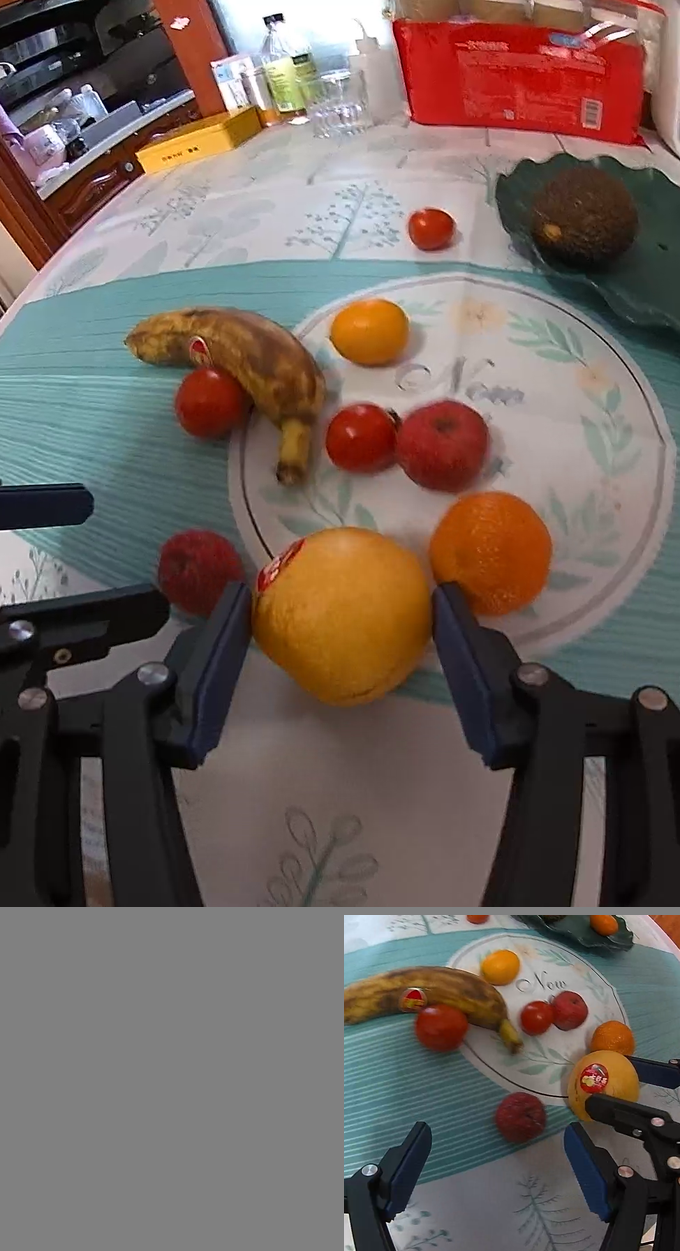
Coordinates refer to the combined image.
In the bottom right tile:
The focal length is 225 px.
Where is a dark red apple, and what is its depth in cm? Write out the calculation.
Pixel: (519, 1116)
Endpoints: (497, 1129), (543, 1104)
Size in pixels = sqrt((543 - 497)^2 + (1129 - 1104)^2) = 52 px
True size ≈ 3.2 cm
Depth = focal length * true size / size in pixels = 225 * 3.2 / 52 = 13.8 cm
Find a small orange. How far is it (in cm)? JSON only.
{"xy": [604, 922], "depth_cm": 25.7}
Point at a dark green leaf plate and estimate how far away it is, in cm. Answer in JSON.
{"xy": [569, 926], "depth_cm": 26.1}
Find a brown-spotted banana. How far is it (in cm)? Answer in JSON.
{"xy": [420, 995], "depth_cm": 14.5}
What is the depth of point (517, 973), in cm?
18.8
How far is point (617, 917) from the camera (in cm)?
29.8
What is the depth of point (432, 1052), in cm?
15.9
